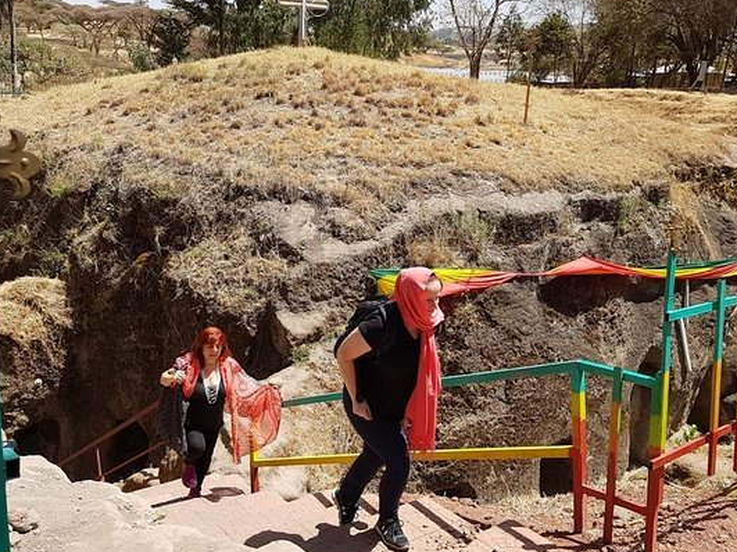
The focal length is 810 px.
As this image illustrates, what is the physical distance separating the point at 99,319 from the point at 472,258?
16.5 ft

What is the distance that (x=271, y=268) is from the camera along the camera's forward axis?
9509 mm

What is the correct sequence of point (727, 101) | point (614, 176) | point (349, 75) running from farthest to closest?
point (727, 101)
point (349, 75)
point (614, 176)

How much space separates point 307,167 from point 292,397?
413 centimetres

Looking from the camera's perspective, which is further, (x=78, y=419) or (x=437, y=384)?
(x=78, y=419)

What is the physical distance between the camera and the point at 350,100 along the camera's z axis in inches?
526

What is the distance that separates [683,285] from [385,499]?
7841 mm

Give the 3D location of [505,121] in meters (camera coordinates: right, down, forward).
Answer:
(2.25, -2.54, 13.29)

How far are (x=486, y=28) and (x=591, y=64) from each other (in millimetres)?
5612

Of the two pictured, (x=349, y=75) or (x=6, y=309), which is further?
(x=349, y=75)

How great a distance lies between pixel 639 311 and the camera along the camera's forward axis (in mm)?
10753

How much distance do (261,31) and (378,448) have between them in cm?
2159

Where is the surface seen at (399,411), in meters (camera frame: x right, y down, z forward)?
(0.16, 0.72, 4.36)

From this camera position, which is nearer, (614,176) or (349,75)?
(614,176)

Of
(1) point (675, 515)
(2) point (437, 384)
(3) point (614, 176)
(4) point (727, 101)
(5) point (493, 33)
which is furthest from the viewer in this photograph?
(5) point (493, 33)

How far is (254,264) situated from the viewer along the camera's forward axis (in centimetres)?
962

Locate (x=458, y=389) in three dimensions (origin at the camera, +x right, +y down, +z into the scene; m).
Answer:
(1.01, 1.27, 9.17)

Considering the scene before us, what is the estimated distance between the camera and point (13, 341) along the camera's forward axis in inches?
398

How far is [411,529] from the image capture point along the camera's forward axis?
16.3 ft

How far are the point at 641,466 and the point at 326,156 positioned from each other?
5869 millimetres

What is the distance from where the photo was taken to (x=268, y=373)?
898cm

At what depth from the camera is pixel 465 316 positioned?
9.48 metres

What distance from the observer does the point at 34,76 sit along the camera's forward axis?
36.2m
